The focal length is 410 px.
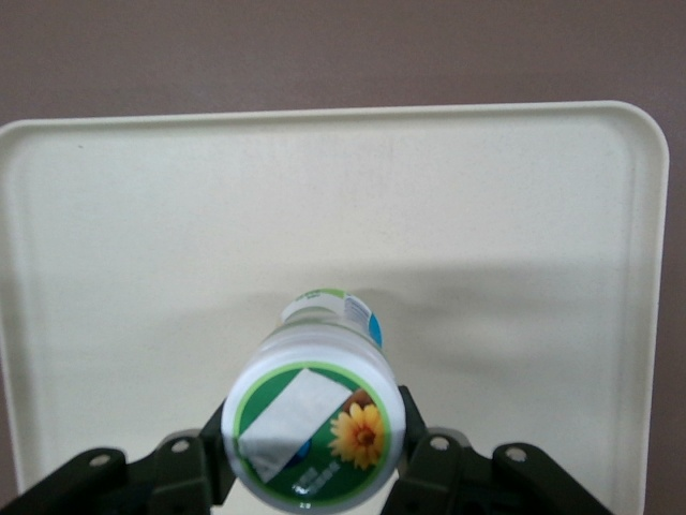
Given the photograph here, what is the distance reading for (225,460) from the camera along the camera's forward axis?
0.117 m

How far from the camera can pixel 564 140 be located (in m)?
0.231

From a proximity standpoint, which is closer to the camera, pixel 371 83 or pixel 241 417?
pixel 241 417

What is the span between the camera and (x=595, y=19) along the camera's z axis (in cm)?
22.4

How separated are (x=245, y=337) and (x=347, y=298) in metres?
0.094

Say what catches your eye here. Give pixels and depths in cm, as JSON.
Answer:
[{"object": "green gum", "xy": [310, 428], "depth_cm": 11.3}, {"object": "cream tray", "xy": [515, 215], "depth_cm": 23.7}]

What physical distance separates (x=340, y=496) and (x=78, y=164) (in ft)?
0.766

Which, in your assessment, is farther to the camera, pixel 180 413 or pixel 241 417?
pixel 180 413

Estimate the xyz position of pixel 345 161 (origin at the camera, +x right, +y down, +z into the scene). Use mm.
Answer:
(-1, -55, 236)

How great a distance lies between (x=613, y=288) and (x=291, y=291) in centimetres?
19.0

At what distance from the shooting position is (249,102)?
0.235m

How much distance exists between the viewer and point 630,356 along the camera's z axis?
0.243 metres

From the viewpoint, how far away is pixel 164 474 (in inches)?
3.65

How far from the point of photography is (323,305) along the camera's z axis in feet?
0.567

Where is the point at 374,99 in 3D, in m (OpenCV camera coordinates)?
(0.015, -0.090, 0.233)

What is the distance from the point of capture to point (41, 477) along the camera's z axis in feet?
0.861

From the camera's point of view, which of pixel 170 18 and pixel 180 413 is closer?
pixel 170 18
